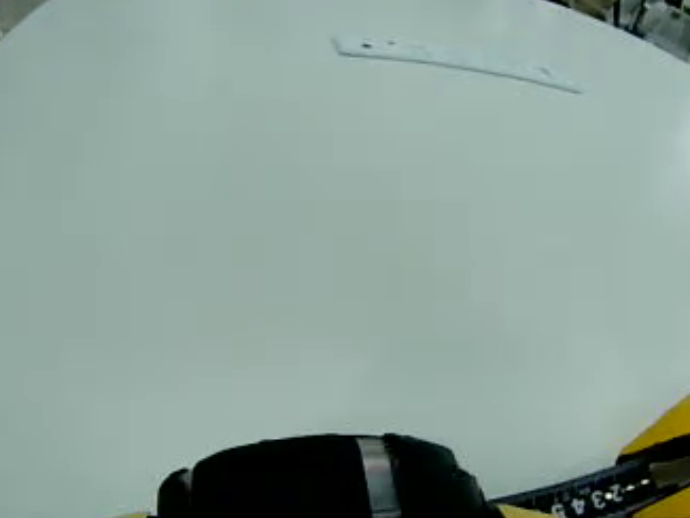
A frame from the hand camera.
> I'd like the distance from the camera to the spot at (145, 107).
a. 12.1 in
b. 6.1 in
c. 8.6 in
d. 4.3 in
a
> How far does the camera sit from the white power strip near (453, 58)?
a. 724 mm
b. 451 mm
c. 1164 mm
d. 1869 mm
b
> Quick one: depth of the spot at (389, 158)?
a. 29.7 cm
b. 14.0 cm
a
